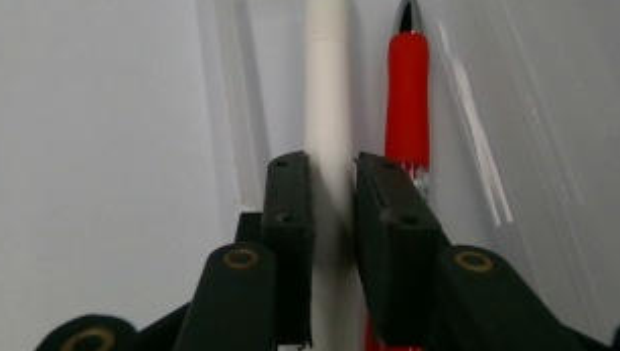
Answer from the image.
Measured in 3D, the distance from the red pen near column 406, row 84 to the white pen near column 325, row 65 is 3.0 centimetres.
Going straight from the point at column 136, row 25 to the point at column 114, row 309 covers 9.0 centimetres.
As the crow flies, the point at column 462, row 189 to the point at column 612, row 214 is 3.7 centimetres.
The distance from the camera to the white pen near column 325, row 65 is 9.6 centimetres.
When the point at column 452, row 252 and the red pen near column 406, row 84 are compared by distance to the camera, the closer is the point at column 452, row 252.
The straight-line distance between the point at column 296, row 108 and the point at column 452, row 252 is 7.4 centimetres.
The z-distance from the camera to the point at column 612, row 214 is 11.7 centimetres.
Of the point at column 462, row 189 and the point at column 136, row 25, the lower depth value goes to the point at column 462, row 189.
